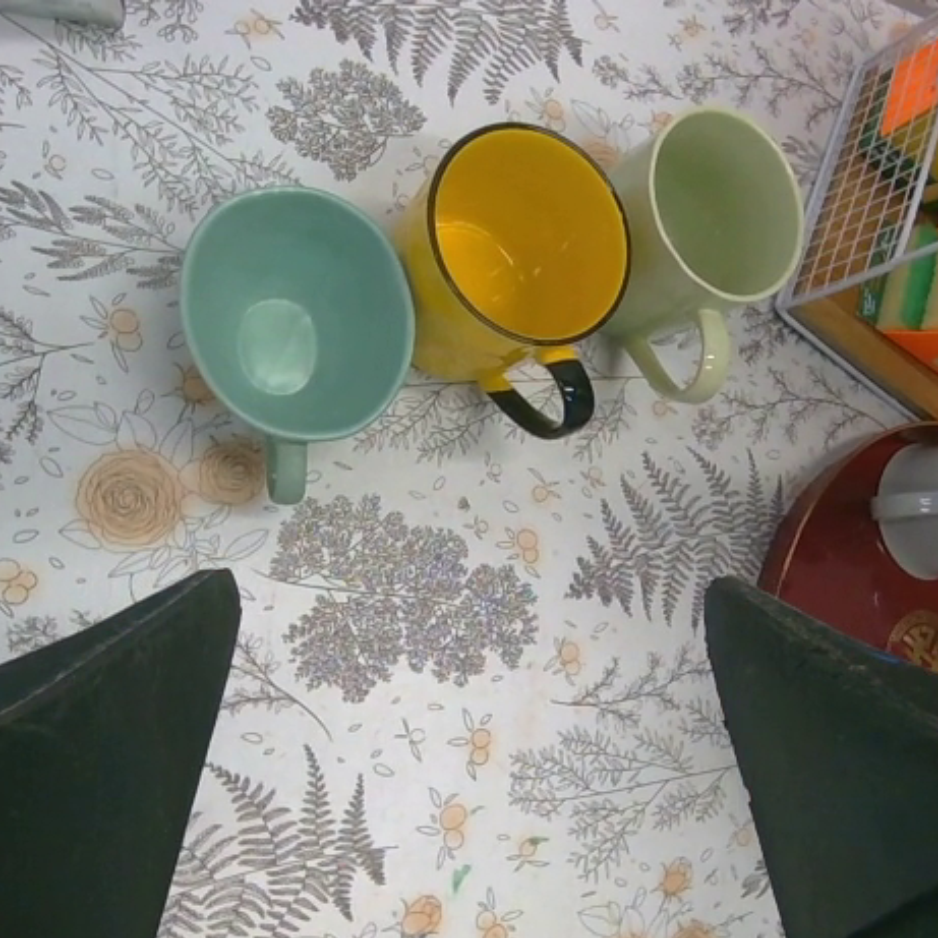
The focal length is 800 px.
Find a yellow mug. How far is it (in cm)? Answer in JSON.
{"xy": [513, 239], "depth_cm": 36.8}
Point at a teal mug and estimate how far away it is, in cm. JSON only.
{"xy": [296, 296], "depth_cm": 34.3}
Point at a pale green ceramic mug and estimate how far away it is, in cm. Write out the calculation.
Position in the image: (707, 188)
Opposite edges: (696, 402), (712, 107)
Apparent span = √((712 - 696)² + (402 - 107)²) = 295 px
Real span ≈ 12.8 cm
Depth = focal length × real span / apparent span = 800 × 12.8 / 295 = 34.7 cm
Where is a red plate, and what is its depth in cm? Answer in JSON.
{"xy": [829, 564], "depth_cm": 46.6}
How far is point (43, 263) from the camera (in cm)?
31.2
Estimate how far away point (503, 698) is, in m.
0.378
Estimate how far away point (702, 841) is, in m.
0.418
